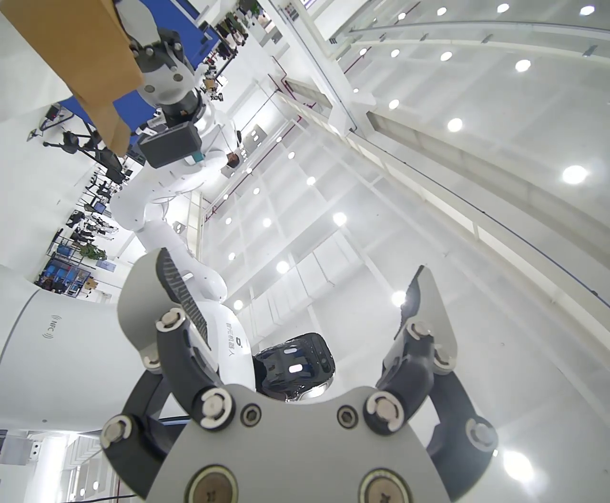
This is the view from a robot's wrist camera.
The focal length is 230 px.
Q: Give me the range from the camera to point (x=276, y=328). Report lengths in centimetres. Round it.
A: 571 centimetres
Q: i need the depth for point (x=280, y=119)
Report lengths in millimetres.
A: 8004 millimetres
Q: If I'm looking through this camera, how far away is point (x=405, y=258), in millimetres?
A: 4486 millimetres
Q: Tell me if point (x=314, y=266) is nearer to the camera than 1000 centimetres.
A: yes
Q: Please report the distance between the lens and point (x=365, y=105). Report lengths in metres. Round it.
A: 5.90 metres
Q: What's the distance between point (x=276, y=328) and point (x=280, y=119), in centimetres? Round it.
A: 710 centimetres
